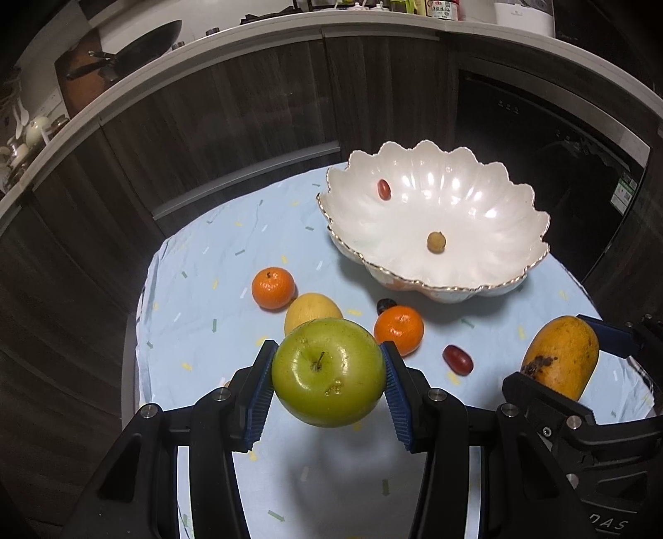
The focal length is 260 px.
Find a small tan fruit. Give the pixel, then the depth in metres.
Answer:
[436,241], 0.273 metres

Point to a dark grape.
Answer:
[384, 306]

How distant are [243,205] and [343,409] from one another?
400mm

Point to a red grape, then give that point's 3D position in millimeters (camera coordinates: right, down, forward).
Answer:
(457, 360), at (116, 70, 200)

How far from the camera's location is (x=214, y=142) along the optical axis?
53.4cm

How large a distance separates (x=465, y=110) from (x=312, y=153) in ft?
1.65

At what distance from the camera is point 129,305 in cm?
80.1

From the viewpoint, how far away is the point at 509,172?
0.54m

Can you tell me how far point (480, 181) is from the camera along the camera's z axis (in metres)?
0.31

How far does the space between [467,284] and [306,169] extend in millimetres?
592

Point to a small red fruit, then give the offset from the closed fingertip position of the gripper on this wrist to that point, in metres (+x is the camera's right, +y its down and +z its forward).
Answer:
[384,189], offset (0.082, -0.171, 0.218)

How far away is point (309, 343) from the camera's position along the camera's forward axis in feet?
0.31

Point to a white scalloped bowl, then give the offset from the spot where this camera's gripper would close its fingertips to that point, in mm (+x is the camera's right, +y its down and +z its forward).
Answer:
(489, 265), offset (191, -54, 127)

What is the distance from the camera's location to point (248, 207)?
40.5cm

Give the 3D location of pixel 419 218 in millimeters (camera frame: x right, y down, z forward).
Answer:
(125, -87, 327)

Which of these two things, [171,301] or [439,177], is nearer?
[171,301]

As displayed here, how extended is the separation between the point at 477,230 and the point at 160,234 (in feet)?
2.67

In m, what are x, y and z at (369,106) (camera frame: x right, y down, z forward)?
(0.115, -0.495, 0.587)

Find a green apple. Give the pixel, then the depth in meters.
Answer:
[327, 371], 0.088 meters

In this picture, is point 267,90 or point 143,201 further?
point 143,201

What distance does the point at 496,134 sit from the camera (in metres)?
0.51

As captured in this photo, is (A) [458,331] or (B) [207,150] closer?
(A) [458,331]

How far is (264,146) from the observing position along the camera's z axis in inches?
23.54
